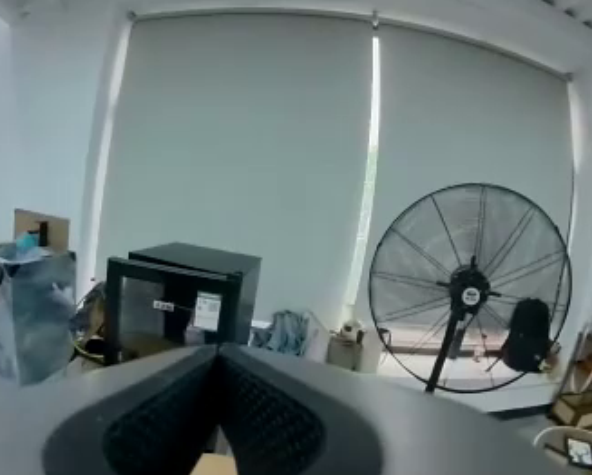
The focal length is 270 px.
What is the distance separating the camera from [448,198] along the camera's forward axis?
1012mm

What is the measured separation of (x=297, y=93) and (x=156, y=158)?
0.991m

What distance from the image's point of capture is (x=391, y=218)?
5.576 feet

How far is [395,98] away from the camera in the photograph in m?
1.614

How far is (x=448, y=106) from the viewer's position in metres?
1.640

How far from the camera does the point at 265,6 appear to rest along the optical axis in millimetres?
1450

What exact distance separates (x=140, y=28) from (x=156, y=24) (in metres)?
0.133

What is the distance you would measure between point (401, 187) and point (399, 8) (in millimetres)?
1158

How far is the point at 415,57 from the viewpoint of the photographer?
1593 mm

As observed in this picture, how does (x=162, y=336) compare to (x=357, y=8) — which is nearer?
(x=162, y=336)

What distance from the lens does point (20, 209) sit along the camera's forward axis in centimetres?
132.4

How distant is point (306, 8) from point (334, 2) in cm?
18.1

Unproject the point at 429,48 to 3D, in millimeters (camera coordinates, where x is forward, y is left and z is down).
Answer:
(1592, -969, -1215)

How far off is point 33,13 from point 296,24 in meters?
2.194

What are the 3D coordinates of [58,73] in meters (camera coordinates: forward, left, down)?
(1.231, 1.604, -1.163)

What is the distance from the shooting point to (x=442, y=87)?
5.337 feet

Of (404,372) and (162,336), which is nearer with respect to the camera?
(162,336)

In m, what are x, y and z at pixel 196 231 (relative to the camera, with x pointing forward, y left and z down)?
(1.622, 0.615, -0.034)

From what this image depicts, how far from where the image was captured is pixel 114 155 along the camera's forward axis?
59.02 inches

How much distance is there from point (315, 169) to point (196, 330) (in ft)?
3.960
